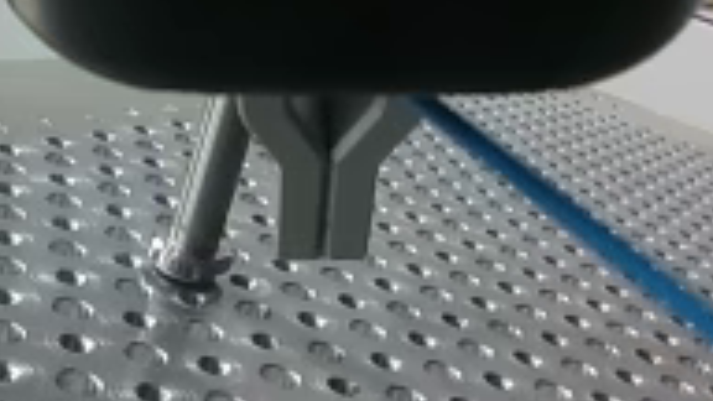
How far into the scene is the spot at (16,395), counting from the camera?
Approx. 19.2 centimeters.
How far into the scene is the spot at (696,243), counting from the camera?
Approx. 43.2 centimeters.
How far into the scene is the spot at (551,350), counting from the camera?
Approx. 29.1 centimeters.
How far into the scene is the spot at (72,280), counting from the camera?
Approx. 24.3 centimeters.
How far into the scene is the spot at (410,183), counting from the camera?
Approx. 38.7 centimeters.
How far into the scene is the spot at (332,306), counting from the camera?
Approx. 27.1 centimeters.
